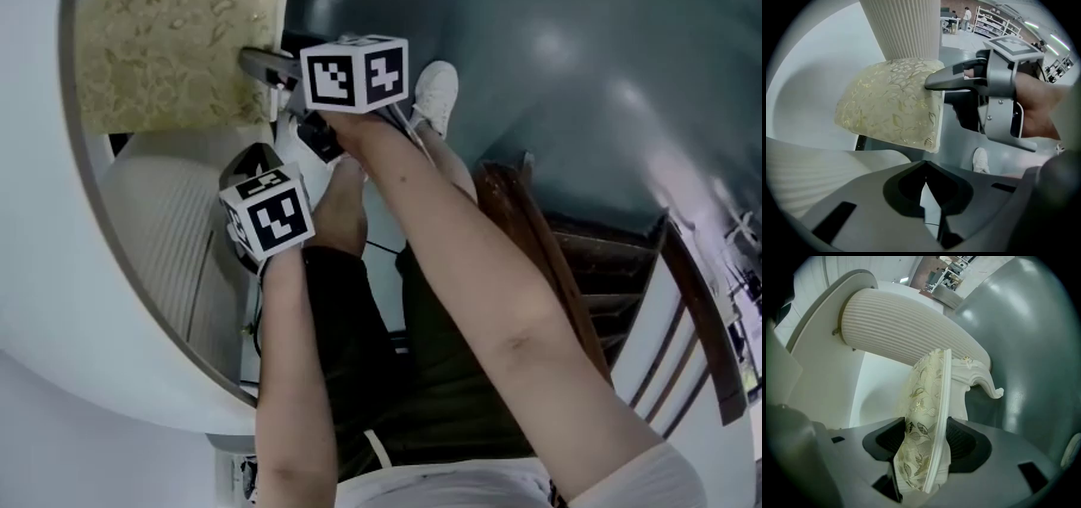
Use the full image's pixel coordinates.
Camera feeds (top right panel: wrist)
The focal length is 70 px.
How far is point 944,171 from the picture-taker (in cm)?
7.4

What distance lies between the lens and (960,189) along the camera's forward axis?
0.147ft

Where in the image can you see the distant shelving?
(990,24)

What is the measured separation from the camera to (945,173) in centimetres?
7.1
